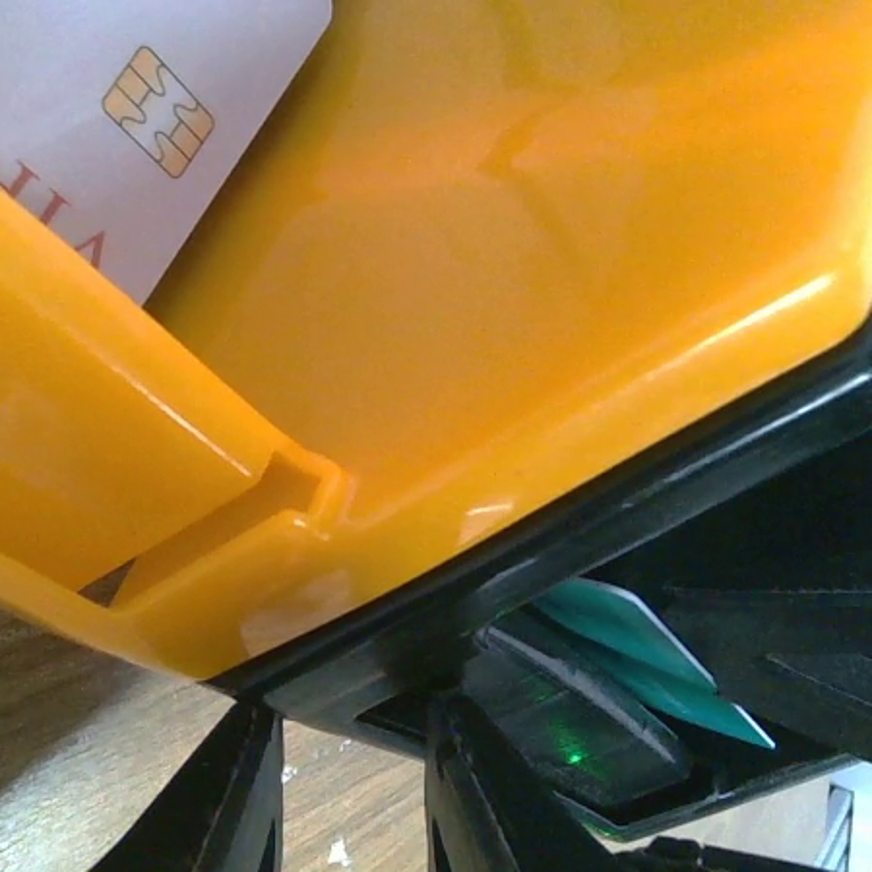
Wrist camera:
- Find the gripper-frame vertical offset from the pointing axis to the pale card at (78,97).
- up by 0.073 m
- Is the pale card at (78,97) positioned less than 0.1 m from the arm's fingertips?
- yes
